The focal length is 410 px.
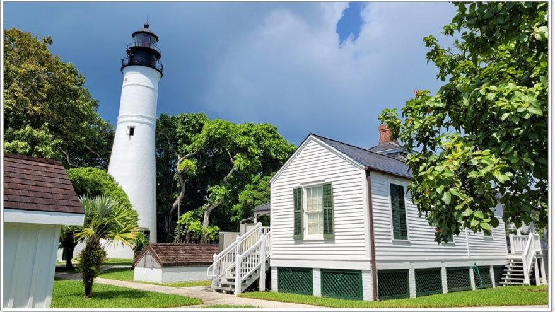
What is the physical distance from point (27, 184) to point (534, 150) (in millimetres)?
8020

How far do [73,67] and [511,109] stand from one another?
88.6ft

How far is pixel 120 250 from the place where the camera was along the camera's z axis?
3012cm

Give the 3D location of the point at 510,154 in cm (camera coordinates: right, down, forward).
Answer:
(314, -3, 545)

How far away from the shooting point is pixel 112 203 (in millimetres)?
11445

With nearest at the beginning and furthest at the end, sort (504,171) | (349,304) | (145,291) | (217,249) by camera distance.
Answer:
1. (504,171)
2. (349,304)
3. (145,291)
4. (217,249)

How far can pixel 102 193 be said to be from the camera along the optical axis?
24312 mm

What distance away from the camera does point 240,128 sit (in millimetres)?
34156

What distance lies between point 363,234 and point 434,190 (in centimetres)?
623

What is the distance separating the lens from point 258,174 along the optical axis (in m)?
34.3

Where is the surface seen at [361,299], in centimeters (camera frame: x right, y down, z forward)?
(237, 403, 1139)

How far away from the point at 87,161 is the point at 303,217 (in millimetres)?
29190

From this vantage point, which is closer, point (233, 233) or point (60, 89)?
point (233, 233)

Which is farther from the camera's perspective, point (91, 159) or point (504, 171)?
point (91, 159)

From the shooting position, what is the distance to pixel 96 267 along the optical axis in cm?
1116

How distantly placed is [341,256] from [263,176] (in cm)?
2191

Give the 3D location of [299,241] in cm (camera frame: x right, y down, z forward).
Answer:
(74, 280, 1334)

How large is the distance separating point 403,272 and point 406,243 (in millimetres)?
902

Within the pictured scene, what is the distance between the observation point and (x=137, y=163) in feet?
98.5

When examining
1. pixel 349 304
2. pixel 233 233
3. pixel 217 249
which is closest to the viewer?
pixel 349 304

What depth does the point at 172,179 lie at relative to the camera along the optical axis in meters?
38.1

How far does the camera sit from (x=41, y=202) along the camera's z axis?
6730 mm

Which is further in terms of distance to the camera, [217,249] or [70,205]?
[217,249]
